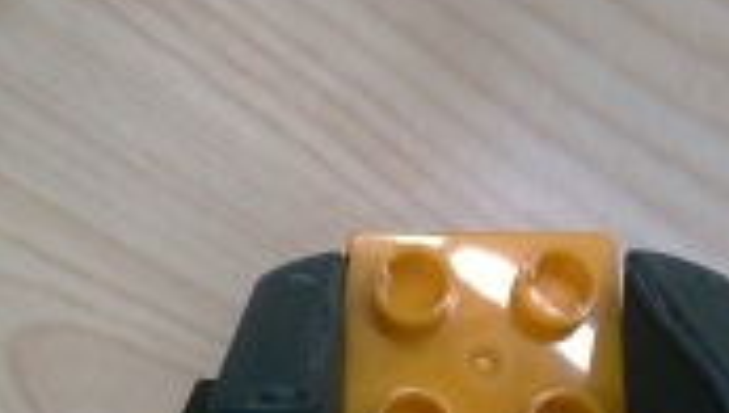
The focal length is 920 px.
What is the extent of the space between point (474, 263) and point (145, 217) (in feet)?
0.188

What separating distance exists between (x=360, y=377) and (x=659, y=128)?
0.206ft

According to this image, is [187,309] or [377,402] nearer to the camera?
[377,402]

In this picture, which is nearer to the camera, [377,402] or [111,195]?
[377,402]

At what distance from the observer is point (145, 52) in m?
0.142

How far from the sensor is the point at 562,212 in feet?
0.411

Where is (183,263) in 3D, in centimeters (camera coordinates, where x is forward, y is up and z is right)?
(12.9, -0.8, -2.5)

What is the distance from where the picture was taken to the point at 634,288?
8.8 cm

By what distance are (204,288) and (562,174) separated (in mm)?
52

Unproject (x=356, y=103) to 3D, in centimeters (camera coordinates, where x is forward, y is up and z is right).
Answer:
(13.5, 1.5, -0.1)

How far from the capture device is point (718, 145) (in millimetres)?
126

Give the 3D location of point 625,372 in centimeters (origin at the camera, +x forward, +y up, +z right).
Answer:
(8.9, -1.7, 2.6)

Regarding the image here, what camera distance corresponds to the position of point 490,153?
5.11 inches

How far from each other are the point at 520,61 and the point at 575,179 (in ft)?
0.066

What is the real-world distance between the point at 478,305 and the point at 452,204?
36 mm

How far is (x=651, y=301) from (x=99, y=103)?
90mm

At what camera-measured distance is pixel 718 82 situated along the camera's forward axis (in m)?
0.130

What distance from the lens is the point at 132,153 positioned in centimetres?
13.6

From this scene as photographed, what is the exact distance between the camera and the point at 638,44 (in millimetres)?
133

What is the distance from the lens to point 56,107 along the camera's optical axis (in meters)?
0.140
